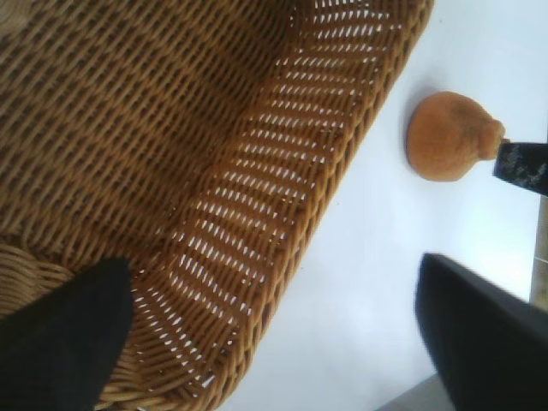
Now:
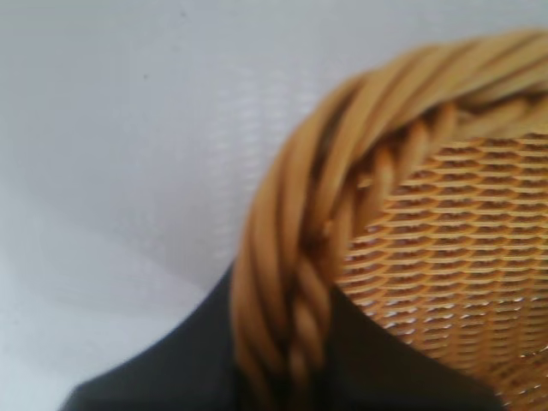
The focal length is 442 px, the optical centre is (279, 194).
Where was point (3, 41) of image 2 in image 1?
out of view
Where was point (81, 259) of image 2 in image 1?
out of view
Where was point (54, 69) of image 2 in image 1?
out of view
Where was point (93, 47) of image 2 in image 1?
out of view
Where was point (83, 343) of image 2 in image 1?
out of view
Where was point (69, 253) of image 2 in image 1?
out of view
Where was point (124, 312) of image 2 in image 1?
out of view
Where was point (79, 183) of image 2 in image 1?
out of view
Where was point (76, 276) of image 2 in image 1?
out of view
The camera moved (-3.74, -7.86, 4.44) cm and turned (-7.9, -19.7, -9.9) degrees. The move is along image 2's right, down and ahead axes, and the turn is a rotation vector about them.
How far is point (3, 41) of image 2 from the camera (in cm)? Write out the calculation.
In image 1: out of view, so can't triangulate
Depth by eye ~ 14.5 cm
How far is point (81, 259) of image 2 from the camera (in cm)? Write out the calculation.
In image 1: out of view, so can't triangulate
Depth by eye ~ 17.2 cm
